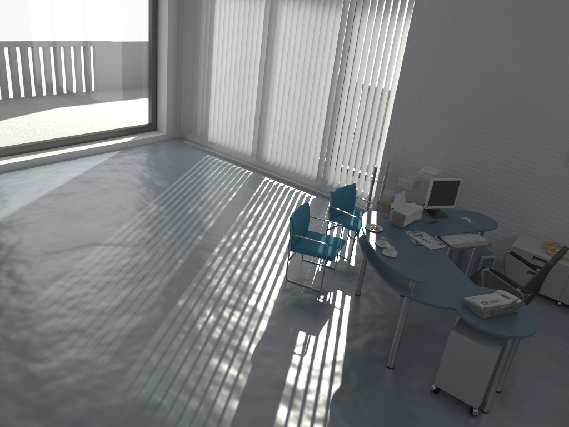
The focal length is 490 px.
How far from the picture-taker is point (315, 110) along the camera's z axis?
711 cm

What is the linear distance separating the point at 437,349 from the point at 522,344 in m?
0.89

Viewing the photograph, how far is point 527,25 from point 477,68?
64 cm

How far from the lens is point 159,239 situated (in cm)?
561

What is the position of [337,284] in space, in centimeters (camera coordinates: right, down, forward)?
(55, 74, 517)

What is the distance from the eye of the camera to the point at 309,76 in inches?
277

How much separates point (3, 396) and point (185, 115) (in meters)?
6.19

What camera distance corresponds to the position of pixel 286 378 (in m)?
3.84

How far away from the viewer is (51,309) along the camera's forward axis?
14.0 ft

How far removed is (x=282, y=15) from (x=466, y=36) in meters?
2.69

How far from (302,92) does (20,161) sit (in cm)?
413

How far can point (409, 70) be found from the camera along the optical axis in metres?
6.06

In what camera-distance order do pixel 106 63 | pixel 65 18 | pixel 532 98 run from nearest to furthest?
pixel 532 98
pixel 65 18
pixel 106 63

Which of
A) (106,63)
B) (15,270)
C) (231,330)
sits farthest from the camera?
(106,63)

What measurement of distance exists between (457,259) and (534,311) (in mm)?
926

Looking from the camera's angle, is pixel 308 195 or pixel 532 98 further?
pixel 308 195

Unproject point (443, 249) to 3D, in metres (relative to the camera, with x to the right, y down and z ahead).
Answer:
(2.01, 0.45, 6.22)

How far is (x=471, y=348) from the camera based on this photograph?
3579mm

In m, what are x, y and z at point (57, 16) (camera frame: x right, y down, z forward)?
(-3.24, -2.81, 7.02)

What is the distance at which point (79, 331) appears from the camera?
160 inches

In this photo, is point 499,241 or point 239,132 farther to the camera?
point 239,132

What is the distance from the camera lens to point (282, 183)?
764 cm

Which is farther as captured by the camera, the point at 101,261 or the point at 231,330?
the point at 101,261
